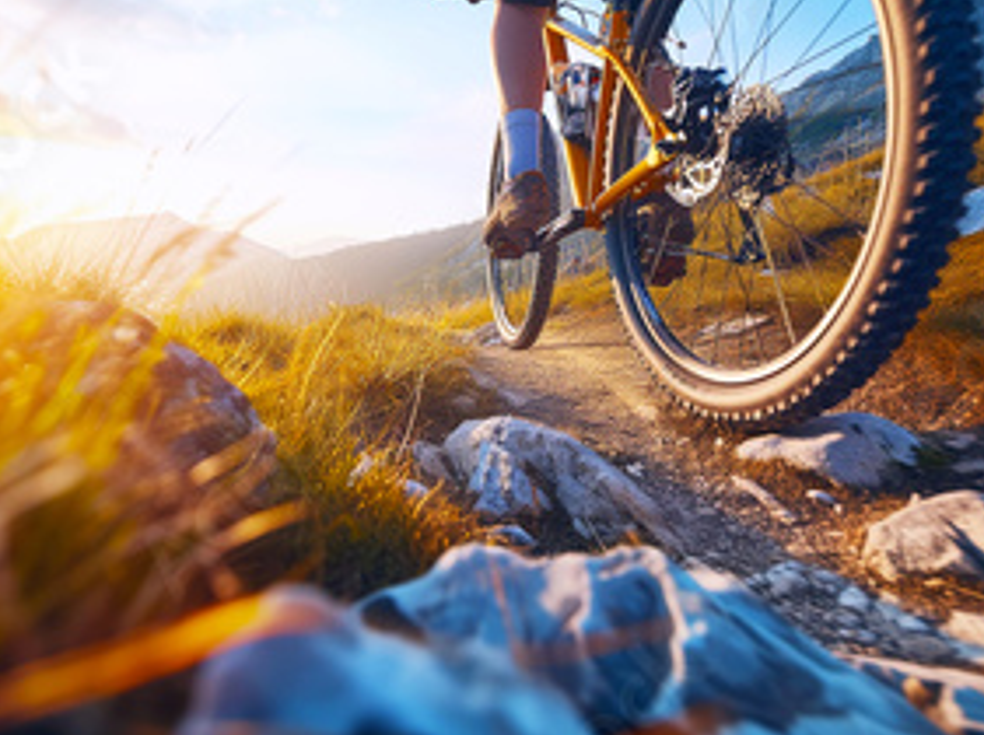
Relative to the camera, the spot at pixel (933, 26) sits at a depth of 0.811 m.
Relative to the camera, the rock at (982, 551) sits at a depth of 0.764 m.
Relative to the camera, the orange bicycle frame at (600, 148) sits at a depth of 1.345 m.
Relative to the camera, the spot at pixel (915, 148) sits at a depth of 0.810 m.
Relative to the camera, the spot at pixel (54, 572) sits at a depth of 0.477 m.
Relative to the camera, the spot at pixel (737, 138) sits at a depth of 1.046 m.
